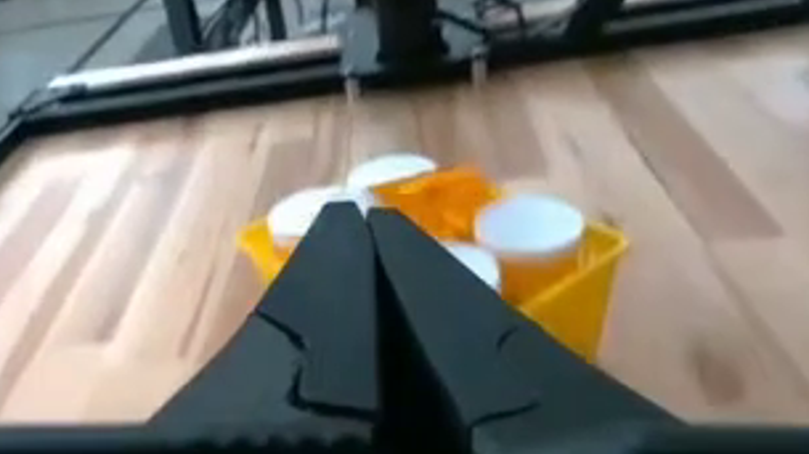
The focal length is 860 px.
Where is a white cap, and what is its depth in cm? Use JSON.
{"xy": [529, 227], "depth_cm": 35.7}
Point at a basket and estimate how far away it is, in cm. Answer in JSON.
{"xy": [438, 200], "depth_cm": 39.7}
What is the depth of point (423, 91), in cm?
72.2
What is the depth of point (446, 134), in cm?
63.2
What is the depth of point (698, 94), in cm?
61.2
